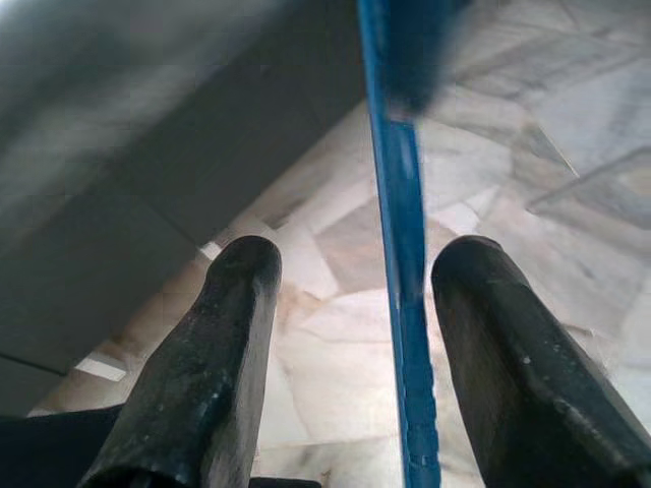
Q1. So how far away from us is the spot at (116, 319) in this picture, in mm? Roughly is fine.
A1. 854

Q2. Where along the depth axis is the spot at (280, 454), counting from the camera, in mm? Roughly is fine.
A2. 790

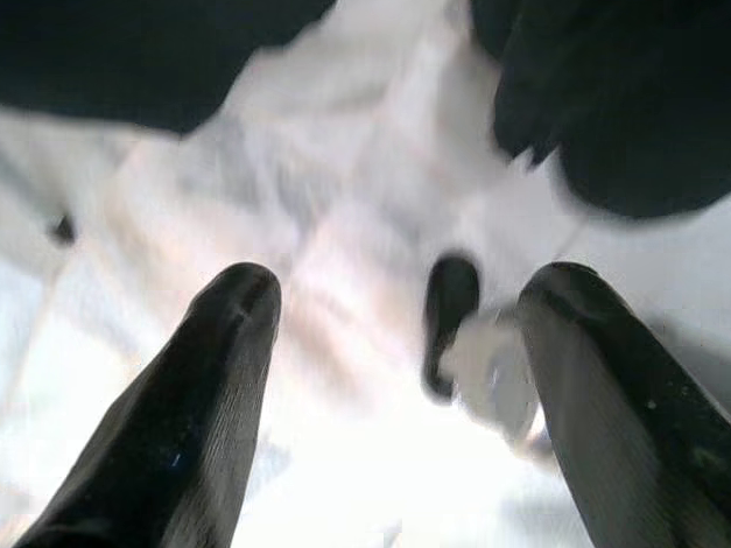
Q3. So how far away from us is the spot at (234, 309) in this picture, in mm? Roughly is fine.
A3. 78

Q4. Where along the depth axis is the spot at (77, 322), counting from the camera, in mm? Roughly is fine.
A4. 642

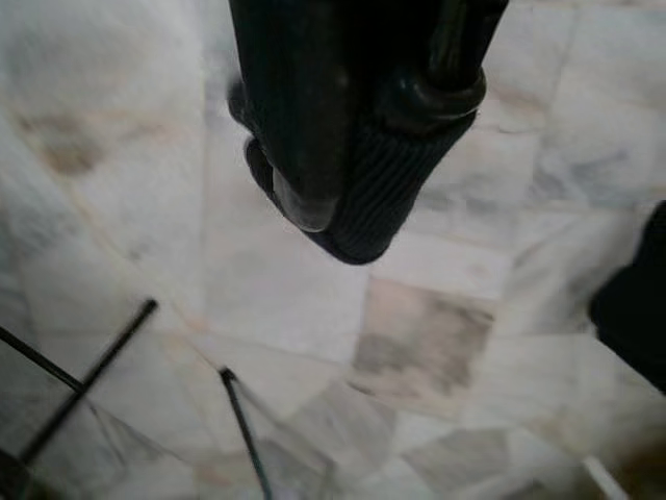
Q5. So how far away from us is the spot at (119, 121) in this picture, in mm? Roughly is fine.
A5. 637

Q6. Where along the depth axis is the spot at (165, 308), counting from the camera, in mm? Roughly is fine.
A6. 796

